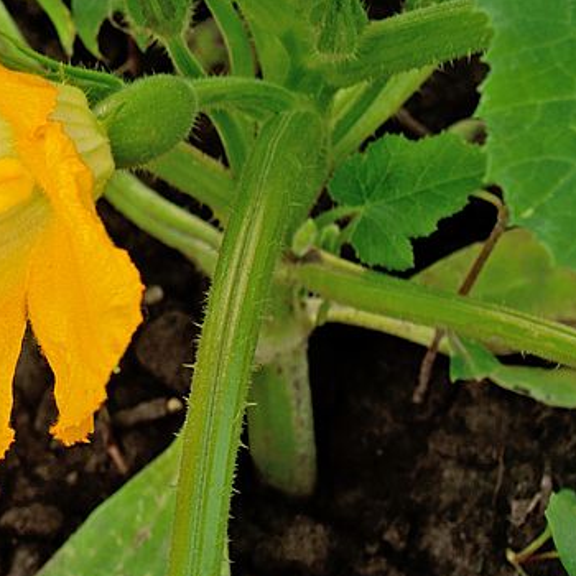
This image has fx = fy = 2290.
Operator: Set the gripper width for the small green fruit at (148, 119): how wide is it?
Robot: 2.1 cm
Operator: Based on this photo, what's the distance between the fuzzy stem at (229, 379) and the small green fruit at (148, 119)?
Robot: 6.5 cm
